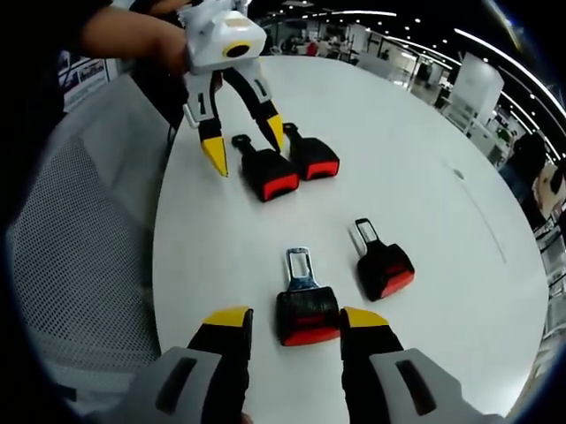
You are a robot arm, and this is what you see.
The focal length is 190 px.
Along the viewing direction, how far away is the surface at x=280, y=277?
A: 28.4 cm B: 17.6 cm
B
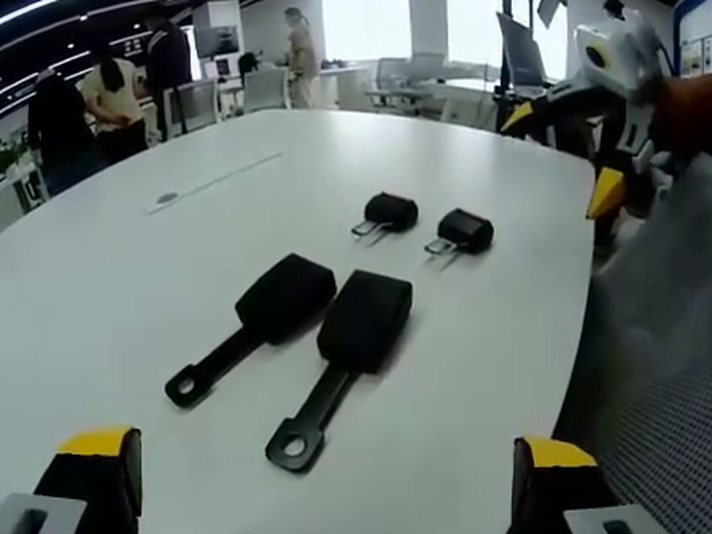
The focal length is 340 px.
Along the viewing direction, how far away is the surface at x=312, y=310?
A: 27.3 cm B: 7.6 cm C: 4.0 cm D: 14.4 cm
A
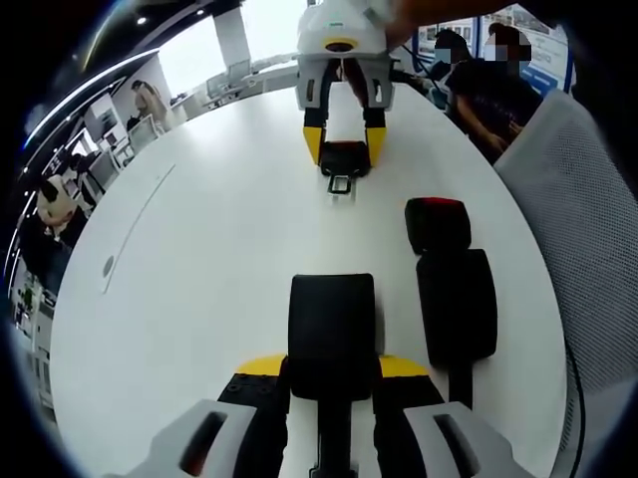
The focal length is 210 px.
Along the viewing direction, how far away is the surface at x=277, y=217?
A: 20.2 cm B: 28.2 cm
A
